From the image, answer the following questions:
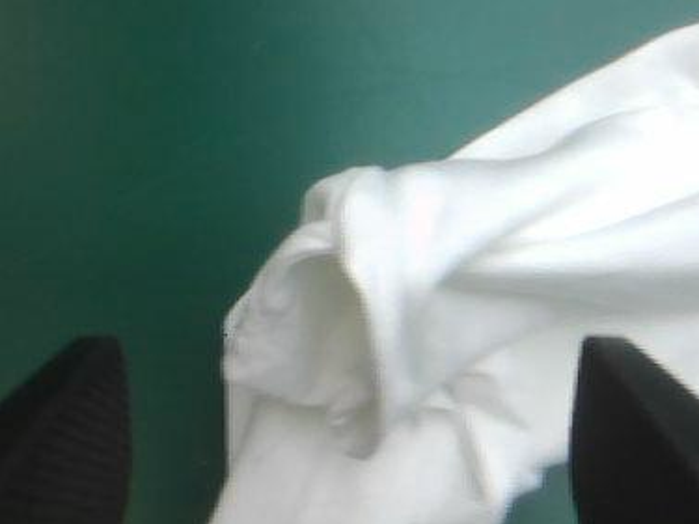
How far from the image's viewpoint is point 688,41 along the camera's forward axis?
11.90 inches

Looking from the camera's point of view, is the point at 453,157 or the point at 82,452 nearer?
the point at 82,452

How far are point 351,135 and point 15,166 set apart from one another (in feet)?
0.387

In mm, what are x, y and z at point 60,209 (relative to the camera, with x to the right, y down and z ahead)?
(-100, -18, 319)

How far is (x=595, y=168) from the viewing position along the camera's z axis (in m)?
0.285

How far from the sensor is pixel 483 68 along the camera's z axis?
12.21 inches

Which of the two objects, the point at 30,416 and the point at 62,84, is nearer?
the point at 30,416

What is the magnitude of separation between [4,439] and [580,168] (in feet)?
0.736

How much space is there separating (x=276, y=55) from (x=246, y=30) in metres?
0.014

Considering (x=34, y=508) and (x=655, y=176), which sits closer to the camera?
(x=34, y=508)

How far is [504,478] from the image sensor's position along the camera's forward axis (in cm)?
28.0

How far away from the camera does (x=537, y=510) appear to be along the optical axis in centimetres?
29.4

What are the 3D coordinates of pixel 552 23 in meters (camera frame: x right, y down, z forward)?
(0.070, -0.082, 0.309)

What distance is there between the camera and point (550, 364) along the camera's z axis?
291mm

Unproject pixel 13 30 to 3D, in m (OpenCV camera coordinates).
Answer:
(-0.121, -0.083, 0.326)

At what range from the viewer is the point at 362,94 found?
0.313 m

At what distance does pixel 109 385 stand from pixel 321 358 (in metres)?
0.165

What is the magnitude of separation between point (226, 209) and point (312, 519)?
103 mm

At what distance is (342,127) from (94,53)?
0.306 ft

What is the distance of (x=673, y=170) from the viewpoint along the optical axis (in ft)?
0.937

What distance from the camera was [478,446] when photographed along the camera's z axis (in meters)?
0.280
